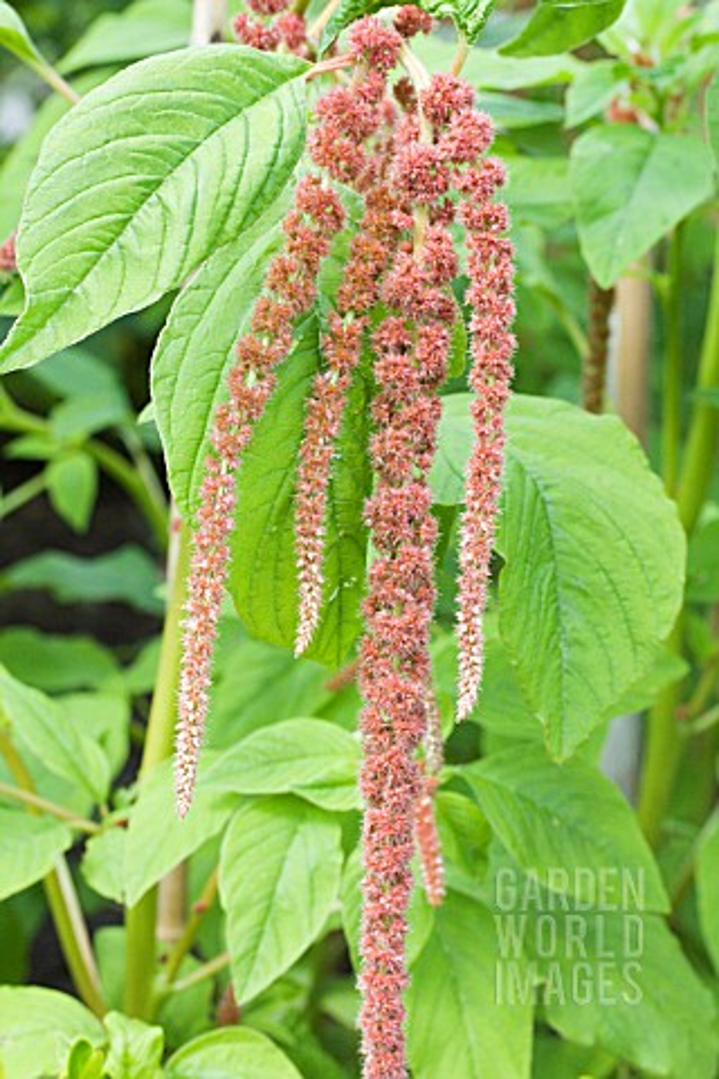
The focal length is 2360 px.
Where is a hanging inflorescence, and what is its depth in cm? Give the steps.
Pixel: (412, 360)
Opposite edges: (367, 1071), (403, 10)
Size in pixels = sqrt((403 - 367)^2 + (1071 - 10)^2) = 1062 px
Real size ≈ 33.9 cm
Distance = focal length * real size / size in pixels = 2360 * 33.9 / 1062 = 75.3 cm
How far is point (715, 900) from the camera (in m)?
1.206
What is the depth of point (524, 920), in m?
1.073
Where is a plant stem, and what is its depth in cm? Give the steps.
Pixel: (149, 760)
Opposite edges: (135, 1017), (180, 527)
Size in pixels = sqrt((180 - 135)^2 + (1017 - 527)^2) = 492 px
Real size ≈ 21.8 cm
Distance = focal length * real size / size in pixels = 2360 * 21.8 / 492 = 104.6 cm
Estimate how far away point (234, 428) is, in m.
0.751
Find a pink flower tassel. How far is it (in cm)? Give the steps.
Pixel: (234, 443)
Opposite edges: (180, 812), (311, 178)
Size in pixels = sqrt((311 - 180)^2 + (812 - 178)^2) = 647 px
Real size ≈ 20.6 cm
Distance = focal length * real size / size in pixels = 2360 * 20.6 / 647 = 75.1 cm
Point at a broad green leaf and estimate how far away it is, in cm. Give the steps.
Pixel: (266, 455)
Opposite edges: (207, 261), (329, 662)
Size in pixels = sqrt((329 - 207)^2 + (662 - 261)^2) = 419 px
Real size ≈ 14.4 cm
Distance = focal length * real size / size in pixels = 2360 * 14.4 / 419 = 81.1 cm
